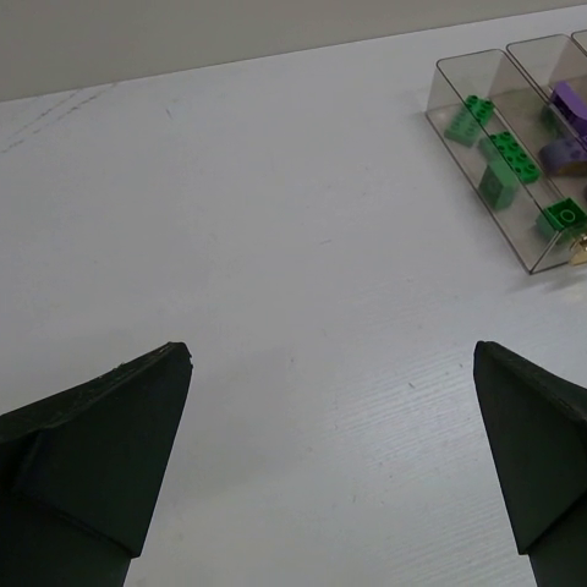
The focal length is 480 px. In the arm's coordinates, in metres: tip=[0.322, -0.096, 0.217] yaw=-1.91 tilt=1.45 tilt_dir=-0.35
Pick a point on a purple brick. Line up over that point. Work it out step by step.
Purple brick: at (572, 109)
Spot straight below the gripper: (325, 485)
Gap right in the picture ≈ 0.235 m
Gap up in the picture ≈ 0.340 m
Picture right, in the arm's axes = (cos(yaw), sin(yaw)) = (cos(-1.91), sin(-1.91)) = (-0.333, -0.943)
Picture up, in the arm's axes = (-sin(yaw), cos(yaw)) = (0.943, -0.333)
Move = gap right · picture right + gap up · picture up = 0.235 · (-0.333, -0.943) + 0.340 · (0.943, -0.333) = (0.242, -0.335) m
New position = tip + move = (0.322, -0.096) + (0.242, -0.335) = (0.564, -0.431) m
Distance to move = √(0.242² + (-0.335)²) = 0.413 m
Lined up to begin with (within 0.02 m)? 0.413 ≥ 0.02, so no
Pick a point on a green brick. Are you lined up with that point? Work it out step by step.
Green brick: at (499, 182)
Spot straight below the gripper: (325, 485)
Gap right in the picture ≈ 0.144 m
Gap up in the picture ≈ 0.236 m
Picture right, in the arm's axes = (cos(yaw), sin(yaw)) = (cos(-1.91), sin(-1.91)) = (-0.333, -0.943)
Picture up, in the arm's axes = (-sin(yaw), cos(yaw)) = (0.943, -0.333)
Move = gap right · picture right + gap up · picture up = 0.144 · (-0.333, -0.943) + 0.236 · (0.943, -0.333) = (0.175, -0.214) m
New position = tip + move = (0.322, -0.096) + (0.175, -0.214) = (0.497, -0.310) m
Distance to move = √(0.175² + (-0.214)²) = 0.276 m
Lined up (within 0.02 m)? 0.276 ≥ 0.02, so no
